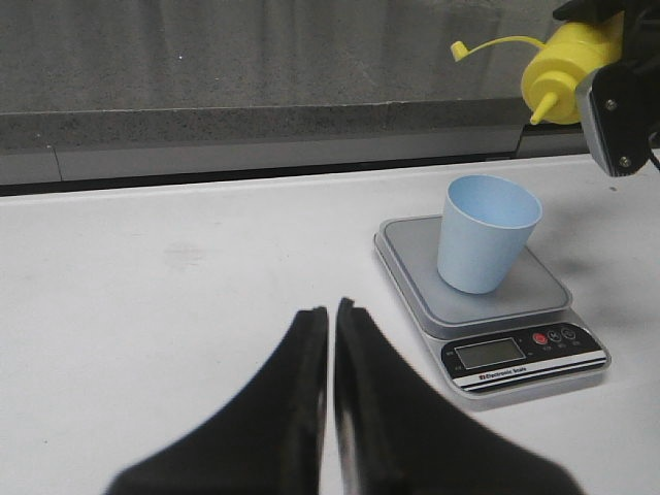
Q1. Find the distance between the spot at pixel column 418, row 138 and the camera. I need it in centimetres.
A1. Somewhere near 67.3cm.

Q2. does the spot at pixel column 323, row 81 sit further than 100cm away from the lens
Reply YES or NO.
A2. NO.

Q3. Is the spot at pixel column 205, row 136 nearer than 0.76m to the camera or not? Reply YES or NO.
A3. YES.

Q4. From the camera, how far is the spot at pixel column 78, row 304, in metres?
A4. Its depth is about 0.440m.

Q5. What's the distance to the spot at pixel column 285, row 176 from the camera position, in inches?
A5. Maybe 25.3in.

